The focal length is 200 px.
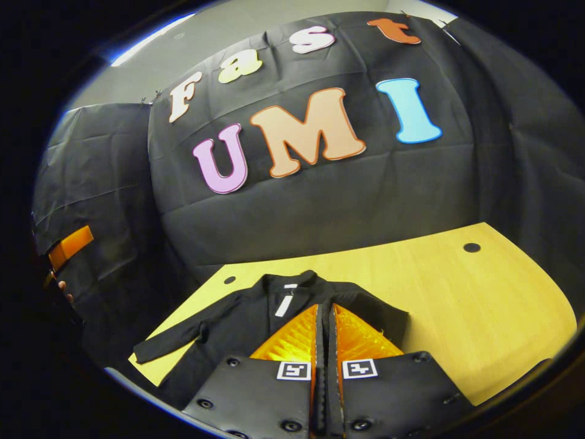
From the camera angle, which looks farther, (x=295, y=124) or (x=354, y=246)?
(x=354, y=246)

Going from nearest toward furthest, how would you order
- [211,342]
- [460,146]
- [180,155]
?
[211,342], [460,146], [180,155]

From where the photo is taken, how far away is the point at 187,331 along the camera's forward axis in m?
0.423

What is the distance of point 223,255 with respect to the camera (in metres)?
0.965

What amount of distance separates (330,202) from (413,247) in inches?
13.37

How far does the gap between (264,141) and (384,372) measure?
800 mm

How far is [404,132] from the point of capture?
21.47 inches

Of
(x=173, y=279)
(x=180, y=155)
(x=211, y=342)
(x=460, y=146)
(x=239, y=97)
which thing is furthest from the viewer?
(x=173, y=279)

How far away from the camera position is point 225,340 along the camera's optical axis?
1.239ft

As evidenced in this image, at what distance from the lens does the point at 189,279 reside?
1.141 meters

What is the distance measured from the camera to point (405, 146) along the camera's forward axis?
1.845 ft

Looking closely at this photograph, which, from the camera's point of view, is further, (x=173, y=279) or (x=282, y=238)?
(x=173, y=279)

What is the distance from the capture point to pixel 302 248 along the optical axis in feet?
2.655

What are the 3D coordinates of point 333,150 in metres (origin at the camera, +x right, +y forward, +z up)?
(0.135, 0.654, 0.274)

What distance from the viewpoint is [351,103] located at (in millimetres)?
574

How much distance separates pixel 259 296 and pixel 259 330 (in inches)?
6.15

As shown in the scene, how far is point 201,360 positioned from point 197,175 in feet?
2.771

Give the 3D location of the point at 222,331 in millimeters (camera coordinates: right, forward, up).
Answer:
(-191, 412, -313)

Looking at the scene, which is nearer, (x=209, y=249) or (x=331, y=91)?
(x=331, y=91)

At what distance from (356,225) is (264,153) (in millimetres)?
464

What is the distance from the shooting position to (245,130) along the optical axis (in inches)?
28.62

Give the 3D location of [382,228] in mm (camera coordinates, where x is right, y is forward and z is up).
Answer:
(329, 678, -34)

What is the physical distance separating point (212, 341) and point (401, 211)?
2.459ft
